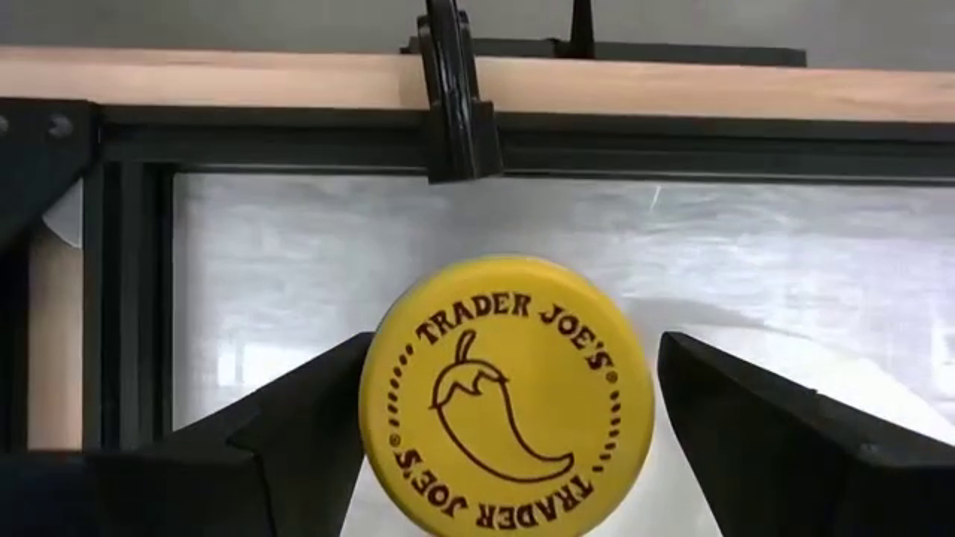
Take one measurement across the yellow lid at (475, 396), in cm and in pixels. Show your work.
Actual size ≈ 4.6 cm
Endpoints: (360, 396), (652, 396)
Size in the image = 652 − 360 = 292 px
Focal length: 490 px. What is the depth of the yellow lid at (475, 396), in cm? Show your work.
Depth = focal length × actual size ÷ size in the image = 490 × 4.6 ÷ 292 = 7.7 cm
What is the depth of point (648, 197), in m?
0.19
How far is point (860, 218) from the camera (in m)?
0.19
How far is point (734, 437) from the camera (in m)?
0.08
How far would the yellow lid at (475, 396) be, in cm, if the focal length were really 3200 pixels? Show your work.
Depth = focal length × actual size ÷ size in the image = 3200 × 4.6 ÷ 292 = 50.4 cm
